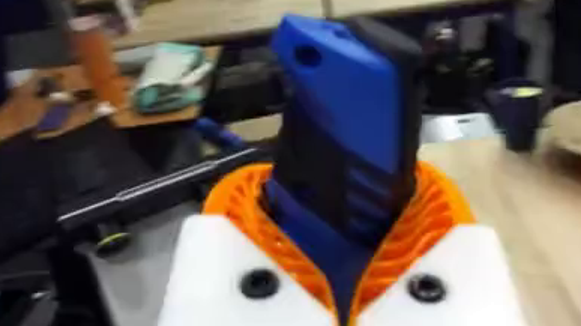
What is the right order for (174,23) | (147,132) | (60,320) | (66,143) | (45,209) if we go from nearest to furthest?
(60,320) → (45,209) → (66,143) → (147,132) → (174,23)

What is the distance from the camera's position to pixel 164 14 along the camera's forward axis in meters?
2.751

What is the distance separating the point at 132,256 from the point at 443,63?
2560 mm

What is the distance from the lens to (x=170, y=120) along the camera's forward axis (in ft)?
5.132

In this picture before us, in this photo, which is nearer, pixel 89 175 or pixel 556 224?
pixel 556 224

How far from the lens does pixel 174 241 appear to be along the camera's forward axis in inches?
13.42

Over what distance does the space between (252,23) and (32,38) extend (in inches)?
34.15

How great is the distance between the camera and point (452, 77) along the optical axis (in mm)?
2580

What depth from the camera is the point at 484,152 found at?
2.905 ft

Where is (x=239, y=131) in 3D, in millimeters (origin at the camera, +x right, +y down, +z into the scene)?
(-144, -91, 1583)

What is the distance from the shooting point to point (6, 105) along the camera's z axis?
5.941ft

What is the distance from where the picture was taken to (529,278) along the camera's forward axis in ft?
2.063

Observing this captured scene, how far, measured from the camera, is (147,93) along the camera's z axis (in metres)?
1.587

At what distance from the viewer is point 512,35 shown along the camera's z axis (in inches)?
86.10

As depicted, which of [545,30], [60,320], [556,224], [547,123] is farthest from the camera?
[545,30]

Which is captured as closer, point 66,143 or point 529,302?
point 529,302

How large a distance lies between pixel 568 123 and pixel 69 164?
0.880m

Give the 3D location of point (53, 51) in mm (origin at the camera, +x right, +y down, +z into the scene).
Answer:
(-955, -452, 2278)

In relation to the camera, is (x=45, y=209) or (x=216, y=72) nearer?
(x=45, y=209)

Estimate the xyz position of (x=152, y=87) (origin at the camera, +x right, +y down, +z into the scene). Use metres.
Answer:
(-0.391, -0.216, 1.591)

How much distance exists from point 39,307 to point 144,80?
4.183 feet

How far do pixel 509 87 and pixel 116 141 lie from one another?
751mm

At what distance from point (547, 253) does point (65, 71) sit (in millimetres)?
1831
